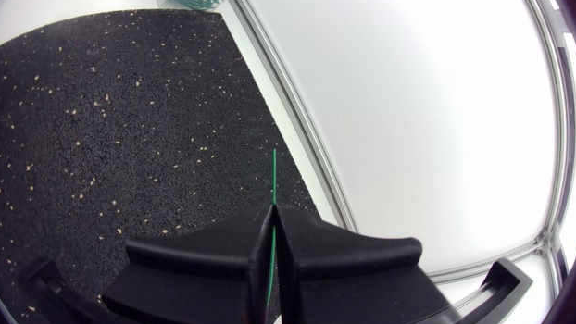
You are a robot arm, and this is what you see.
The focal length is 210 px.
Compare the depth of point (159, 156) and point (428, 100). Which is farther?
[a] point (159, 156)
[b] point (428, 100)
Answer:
b
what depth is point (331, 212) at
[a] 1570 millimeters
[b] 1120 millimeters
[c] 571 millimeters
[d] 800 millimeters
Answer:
c
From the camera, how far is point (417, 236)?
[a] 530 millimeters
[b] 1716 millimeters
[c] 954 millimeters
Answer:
a
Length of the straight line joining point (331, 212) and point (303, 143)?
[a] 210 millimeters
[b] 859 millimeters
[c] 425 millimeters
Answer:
a
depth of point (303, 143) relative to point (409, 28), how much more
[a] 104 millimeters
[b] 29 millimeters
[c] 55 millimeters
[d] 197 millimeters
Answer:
d
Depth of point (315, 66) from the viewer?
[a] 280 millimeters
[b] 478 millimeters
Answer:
b
